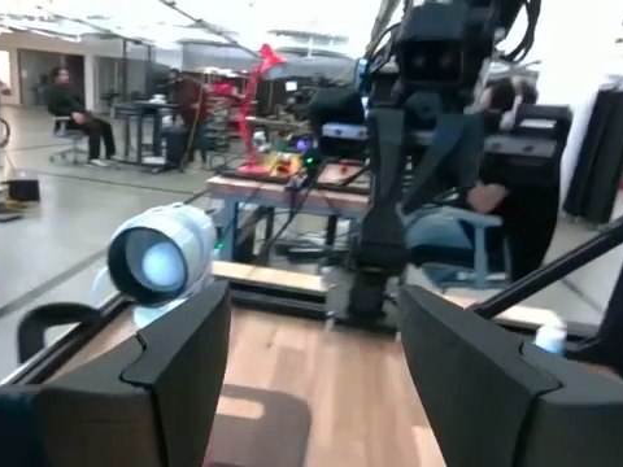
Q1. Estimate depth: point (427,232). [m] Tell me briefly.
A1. The camera depth at point (427,232) is 2.1 m.

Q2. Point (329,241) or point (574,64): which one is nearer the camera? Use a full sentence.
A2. Of point (329,241) and point (574,64), the lower depth value goes to point (329,241).

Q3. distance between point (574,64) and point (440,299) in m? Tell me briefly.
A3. From point (574,64) to point (440,299) it is 5.2 m.

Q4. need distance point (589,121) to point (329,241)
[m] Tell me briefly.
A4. Point (589,121) and point (329,241) sit about 3.3 m from each other.

